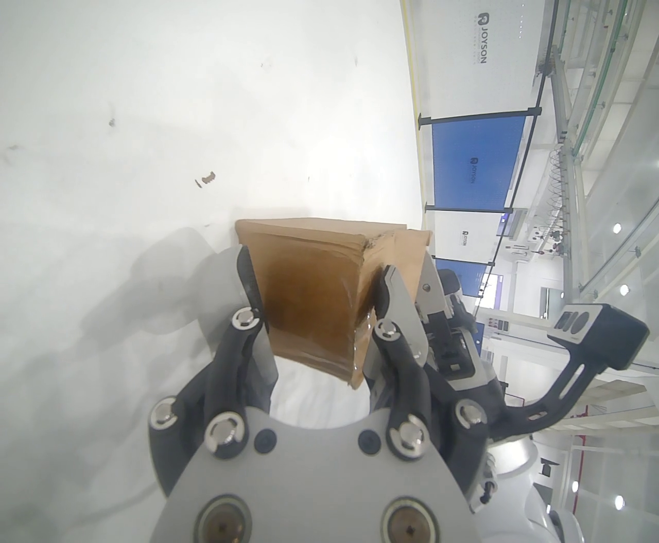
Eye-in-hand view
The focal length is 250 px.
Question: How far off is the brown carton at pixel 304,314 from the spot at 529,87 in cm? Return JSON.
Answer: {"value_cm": 329.9}

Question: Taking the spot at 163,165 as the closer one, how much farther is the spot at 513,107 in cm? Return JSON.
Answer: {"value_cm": 221.0}

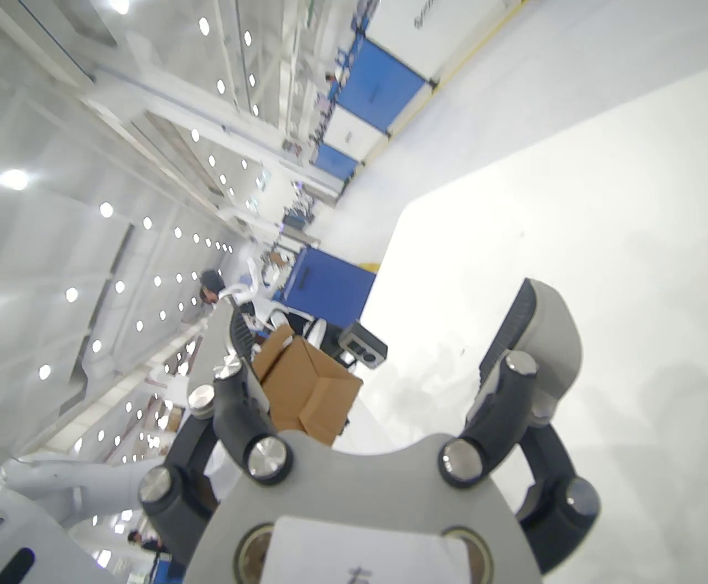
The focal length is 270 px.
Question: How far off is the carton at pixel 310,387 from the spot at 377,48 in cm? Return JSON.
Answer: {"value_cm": 408.3}

